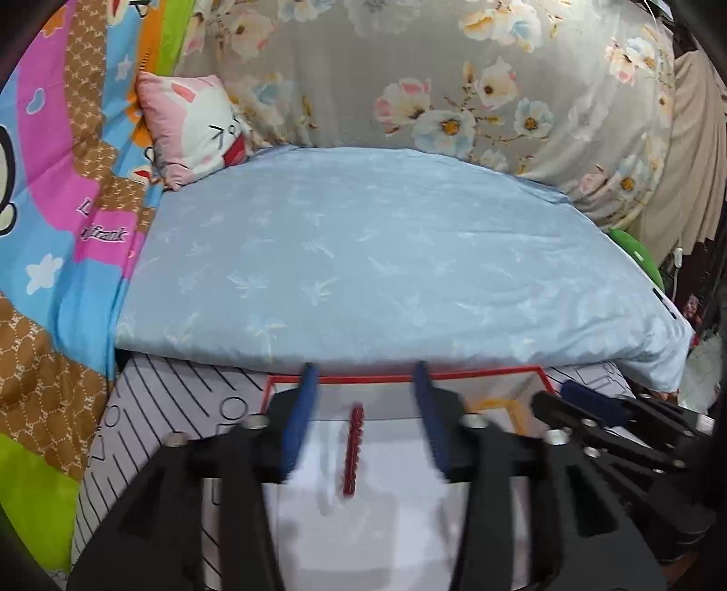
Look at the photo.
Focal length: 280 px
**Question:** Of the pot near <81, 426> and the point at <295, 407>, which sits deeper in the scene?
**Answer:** Not found

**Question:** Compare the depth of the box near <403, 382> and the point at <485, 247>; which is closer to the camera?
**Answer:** box near <403, 382>

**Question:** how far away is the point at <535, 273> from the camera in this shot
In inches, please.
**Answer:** 15.8

